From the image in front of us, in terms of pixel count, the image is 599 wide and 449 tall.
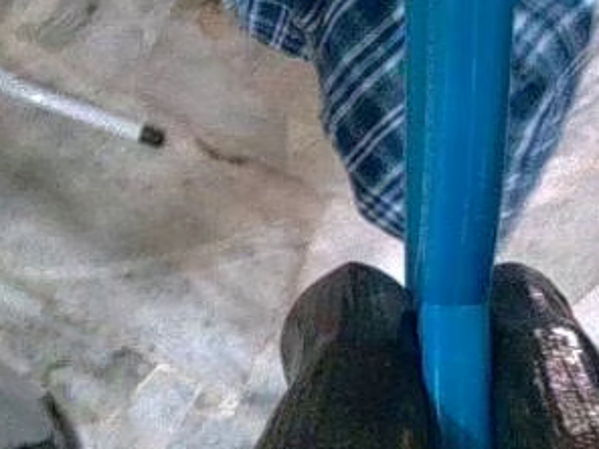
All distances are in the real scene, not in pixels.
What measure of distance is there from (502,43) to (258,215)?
3.052 feet

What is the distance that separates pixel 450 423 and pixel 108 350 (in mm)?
894

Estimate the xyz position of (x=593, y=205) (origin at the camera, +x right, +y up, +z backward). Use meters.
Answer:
(0.362, 0.024, -0.975)

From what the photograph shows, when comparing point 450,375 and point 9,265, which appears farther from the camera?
point 9,265

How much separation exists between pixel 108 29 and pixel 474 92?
1176mm

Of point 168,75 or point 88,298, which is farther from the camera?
point 168,75

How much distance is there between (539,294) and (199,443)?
81.8 centimetres

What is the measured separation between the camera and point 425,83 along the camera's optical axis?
0.253 ft

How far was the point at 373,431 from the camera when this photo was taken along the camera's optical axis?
0.211 feet

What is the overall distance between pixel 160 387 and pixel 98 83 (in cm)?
44.9

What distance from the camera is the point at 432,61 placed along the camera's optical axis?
75 millimetres

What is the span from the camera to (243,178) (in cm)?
103.2

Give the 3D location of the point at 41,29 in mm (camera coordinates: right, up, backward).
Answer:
(-355, 270, -1198)

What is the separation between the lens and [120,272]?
0.98 m

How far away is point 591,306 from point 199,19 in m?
0.67

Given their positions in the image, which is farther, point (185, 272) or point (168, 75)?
point (168, 75)

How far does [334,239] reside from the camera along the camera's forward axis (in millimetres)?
975

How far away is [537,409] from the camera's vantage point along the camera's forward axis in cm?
6.6

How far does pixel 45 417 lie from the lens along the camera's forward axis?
53.2 cm

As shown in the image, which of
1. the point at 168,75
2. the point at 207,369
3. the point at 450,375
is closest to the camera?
the point at 450,375

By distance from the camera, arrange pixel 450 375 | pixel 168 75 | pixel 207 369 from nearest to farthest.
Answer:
pixel 450 375 → pixel 207 369 → pixel 168 75

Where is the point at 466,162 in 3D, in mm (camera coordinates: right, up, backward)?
(15, 6, -73)

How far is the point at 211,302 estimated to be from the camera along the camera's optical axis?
946 mm
